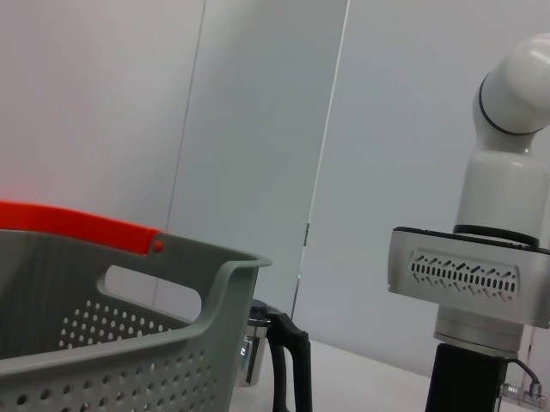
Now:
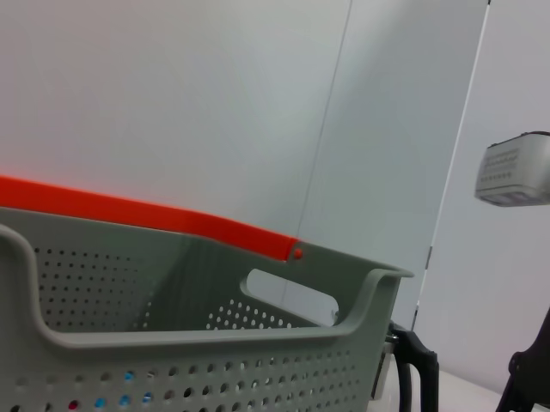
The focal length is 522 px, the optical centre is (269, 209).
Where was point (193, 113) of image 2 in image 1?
[31, 94]
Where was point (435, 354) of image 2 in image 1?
[306, 333]
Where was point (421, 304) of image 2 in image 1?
[301, 277]
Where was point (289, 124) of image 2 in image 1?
[149, 105]
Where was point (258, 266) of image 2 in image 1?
[116, 262]
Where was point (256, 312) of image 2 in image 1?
[116, 312]
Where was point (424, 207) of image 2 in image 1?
[299, 185]
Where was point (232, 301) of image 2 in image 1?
[89, 302]
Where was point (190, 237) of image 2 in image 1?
[36, 234]
